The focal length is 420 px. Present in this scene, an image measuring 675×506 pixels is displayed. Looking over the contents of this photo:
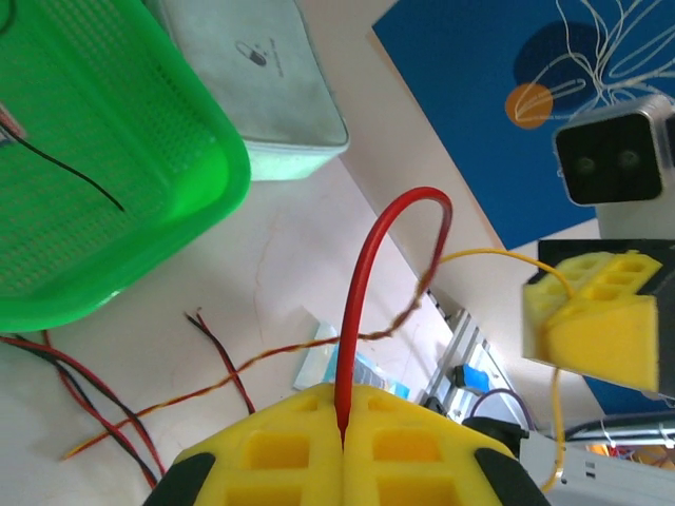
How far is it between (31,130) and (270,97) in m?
0.23

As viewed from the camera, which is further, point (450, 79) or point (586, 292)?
point (450, 79)

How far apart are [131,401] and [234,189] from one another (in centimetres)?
20.4

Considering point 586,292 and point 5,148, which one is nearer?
point 586,292

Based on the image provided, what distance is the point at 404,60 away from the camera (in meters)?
0.63

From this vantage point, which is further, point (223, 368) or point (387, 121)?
point (387, 121)

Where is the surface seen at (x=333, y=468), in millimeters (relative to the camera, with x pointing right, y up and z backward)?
(-1, -32, -60)

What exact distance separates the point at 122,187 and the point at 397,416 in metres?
0.41

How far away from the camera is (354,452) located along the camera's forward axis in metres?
0.06

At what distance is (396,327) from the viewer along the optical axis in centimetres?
60.1

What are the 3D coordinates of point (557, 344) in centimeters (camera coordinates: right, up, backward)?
(7.8, -3.3, -14.7)

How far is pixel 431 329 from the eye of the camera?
2.227 feet

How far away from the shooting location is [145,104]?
0.41 meters

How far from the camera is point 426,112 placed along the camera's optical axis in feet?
2.12

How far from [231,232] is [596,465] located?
462 millimetres

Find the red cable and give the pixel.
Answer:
(365, 269)

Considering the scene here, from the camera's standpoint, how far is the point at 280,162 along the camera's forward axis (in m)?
0.49

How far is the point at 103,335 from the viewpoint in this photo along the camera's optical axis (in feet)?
1.16
